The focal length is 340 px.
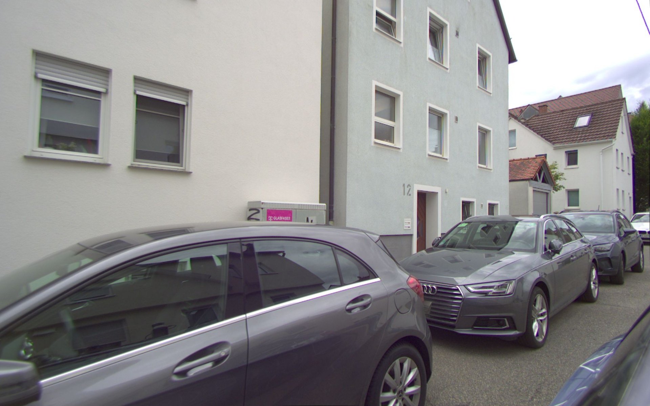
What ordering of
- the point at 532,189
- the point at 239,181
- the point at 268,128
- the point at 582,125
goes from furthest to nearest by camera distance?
the point at 582,125 → the point at 532,189 → the point at 268,128 → the point at 239,181

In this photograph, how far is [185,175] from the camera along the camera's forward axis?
5.30 metres

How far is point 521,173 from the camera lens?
15.5m

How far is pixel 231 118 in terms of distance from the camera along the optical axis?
583cm

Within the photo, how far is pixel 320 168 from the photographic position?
23.3 feet

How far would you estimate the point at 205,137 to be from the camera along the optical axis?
18.1 feet

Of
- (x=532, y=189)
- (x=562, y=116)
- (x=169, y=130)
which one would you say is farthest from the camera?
(x=562, y=116)

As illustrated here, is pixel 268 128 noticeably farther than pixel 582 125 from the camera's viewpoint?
No

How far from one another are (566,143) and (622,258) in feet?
63.1

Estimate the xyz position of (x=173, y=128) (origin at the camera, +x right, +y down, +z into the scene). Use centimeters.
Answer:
(-237, -111, 543)

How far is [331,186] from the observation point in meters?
7.84

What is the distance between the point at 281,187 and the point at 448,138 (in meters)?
6.35

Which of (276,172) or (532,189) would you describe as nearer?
(276,172)

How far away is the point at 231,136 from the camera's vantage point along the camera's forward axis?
583 centimetres

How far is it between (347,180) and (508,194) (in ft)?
28.3

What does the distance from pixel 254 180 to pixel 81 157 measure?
8.38ft

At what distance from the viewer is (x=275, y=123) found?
6.40 meters

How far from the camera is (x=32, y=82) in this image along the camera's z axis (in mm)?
4150

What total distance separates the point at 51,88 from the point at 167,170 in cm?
174

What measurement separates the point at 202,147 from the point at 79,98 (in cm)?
174

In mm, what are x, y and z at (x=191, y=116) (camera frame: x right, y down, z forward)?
(-2081, -1290, 5434)

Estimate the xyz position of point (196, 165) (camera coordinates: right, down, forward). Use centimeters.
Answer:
(-200, -52, 542)

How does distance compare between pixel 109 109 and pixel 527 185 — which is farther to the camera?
pixel 527 185
